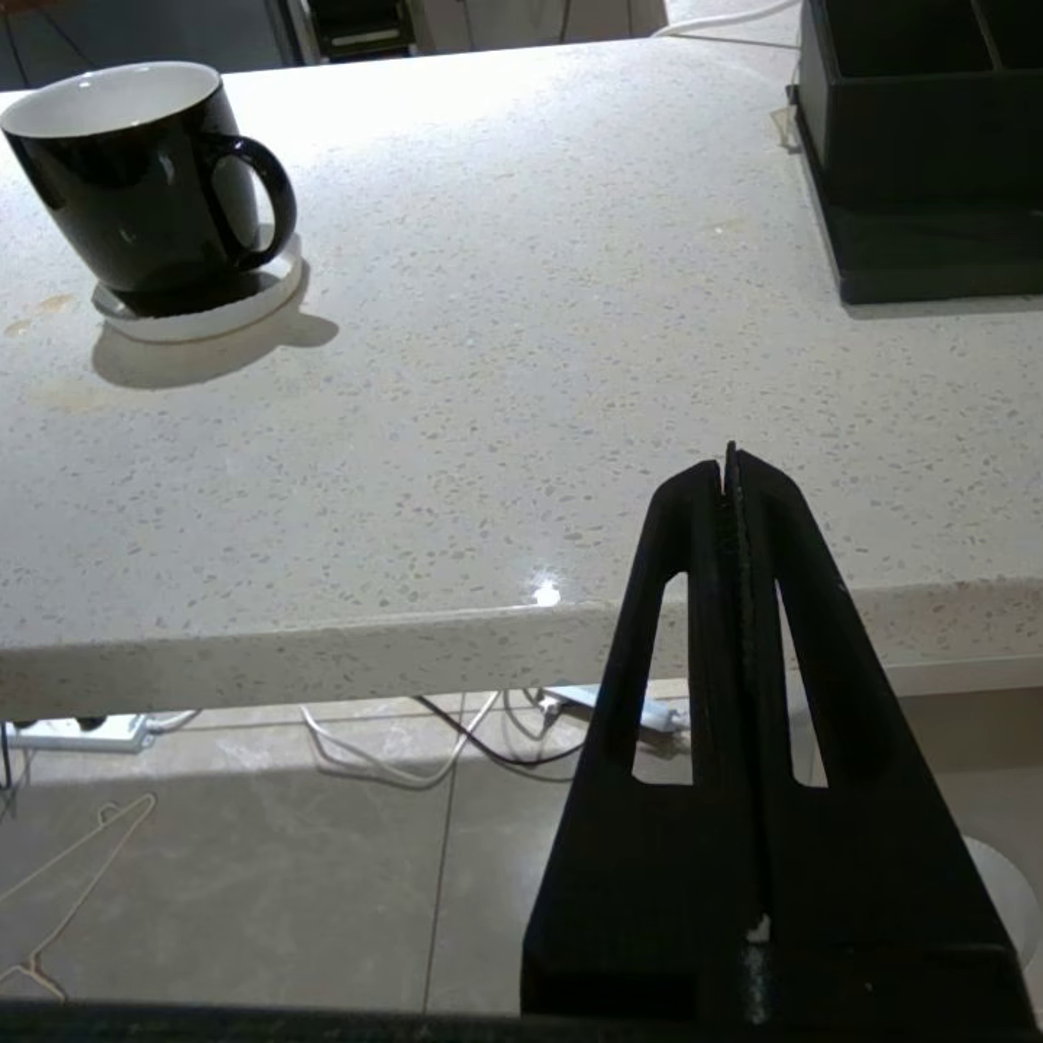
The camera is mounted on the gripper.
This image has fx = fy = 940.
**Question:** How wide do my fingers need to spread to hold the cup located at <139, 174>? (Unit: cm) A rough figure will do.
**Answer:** 9cm

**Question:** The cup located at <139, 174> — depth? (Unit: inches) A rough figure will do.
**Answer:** Roughly 15in from the viewpoint.

